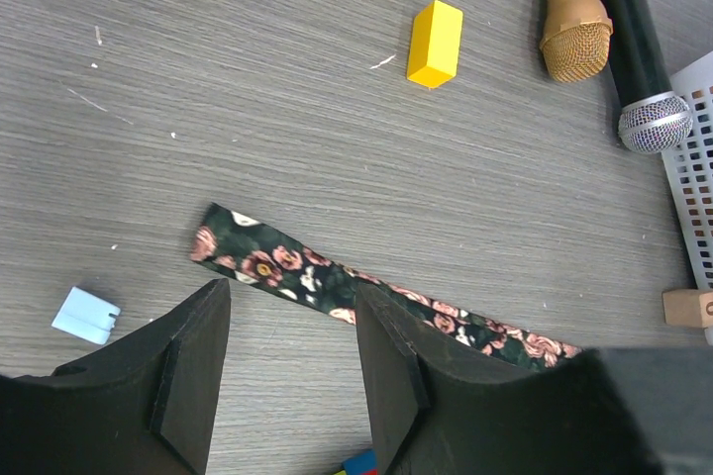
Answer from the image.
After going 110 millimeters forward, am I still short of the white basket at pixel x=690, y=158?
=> yep
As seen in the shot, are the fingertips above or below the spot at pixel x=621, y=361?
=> above
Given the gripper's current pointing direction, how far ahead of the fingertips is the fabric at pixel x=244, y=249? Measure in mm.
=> 67 millimeters
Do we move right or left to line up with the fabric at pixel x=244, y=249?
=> left
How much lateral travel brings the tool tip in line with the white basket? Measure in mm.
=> right by 360 millimeters
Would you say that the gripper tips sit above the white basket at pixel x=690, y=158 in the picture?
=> nope
